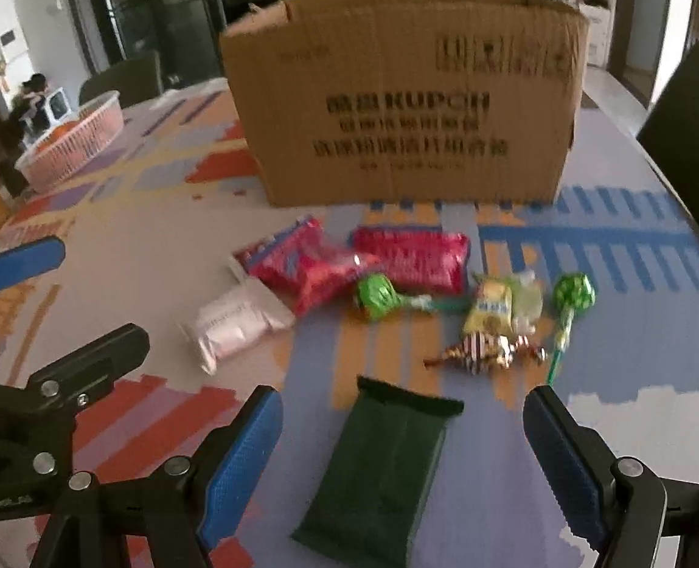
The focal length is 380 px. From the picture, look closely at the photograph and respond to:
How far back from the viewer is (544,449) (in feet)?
0.29

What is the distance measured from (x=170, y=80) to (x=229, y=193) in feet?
5.77

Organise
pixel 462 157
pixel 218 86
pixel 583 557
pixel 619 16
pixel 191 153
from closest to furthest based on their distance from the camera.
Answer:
pixel 583 557
pixel 462 157
pixel 191 153
pixel 218 86
pixel 619 16

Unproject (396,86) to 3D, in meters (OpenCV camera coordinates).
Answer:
(0.025, -0.120, 0.203)

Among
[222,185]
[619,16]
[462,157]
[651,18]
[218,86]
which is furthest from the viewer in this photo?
[619,16]

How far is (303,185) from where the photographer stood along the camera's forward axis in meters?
0.28

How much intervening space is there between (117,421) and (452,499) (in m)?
0.20

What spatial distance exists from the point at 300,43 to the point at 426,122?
9.4 centimetres

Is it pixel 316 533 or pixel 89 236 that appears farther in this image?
pixel 89 236

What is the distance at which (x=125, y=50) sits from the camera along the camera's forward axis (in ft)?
4.69

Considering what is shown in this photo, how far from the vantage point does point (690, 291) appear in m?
0.18

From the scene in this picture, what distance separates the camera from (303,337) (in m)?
0.22

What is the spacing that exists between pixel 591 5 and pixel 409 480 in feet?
12.33

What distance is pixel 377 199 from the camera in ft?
0.92

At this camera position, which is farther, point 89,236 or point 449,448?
point 89,236

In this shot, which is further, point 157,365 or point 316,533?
point 157,365

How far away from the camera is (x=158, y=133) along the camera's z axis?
51.3cm

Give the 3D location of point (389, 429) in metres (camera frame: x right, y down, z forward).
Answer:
(0.017, 0.066, 0.162)

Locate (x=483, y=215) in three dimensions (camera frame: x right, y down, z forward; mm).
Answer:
(97, -51, 259)

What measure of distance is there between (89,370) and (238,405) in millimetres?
102

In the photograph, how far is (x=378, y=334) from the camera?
21.0 cm

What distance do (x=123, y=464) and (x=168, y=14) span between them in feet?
6.25

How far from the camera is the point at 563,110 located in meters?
0.19
